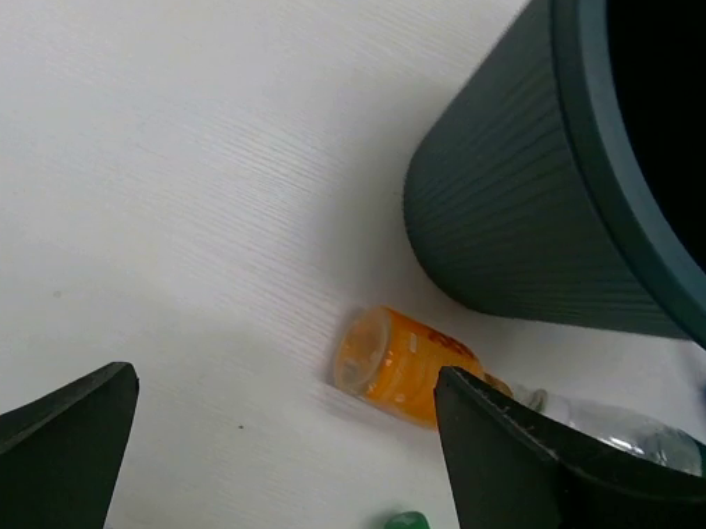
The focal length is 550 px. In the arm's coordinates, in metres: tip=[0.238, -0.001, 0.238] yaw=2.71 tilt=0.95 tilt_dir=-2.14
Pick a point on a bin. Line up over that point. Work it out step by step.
Bin: pixel (515, 213)
Spot straight below the gripper: (236, 355)
Offset right in the image: about 0.107 m
Offset up in the image: about 0.064 m
Image right, in the arm's axes = (cos(yaw), sin(yaw)) = (cos(2.71), sin(2.71)) = (-0.908, 0.418)
Image up, in the arm's axes = (-sin(yaw), cos(yaw)) = (-0.418, -0.908)
Move = offset right * image right + offset up * image up = 0.107 * (-0.908, 0.418) + 0.064 * (-0.418, -0.908) = (-0.124, -0.013) m
Target = tip + move = (0.238, -0.001) + (-0.124, -0.013) = (0.114, -0.014) m
Length of the move = sqrt((-0.124)^2 + (-0.013)^2) = 0.125 m
Lined up before moving (within 0.02 m)? 0.125 >= 0.02, so no
